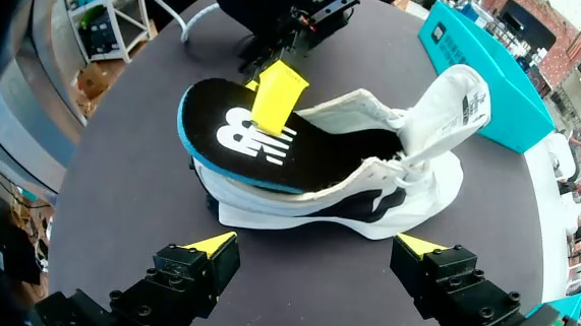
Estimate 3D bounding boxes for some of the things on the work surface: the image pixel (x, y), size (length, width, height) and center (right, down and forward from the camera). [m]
white sneaker: [296, 185]; [0.253, 0.091, 0.161]; [0.066, 0.002, 0.156] m

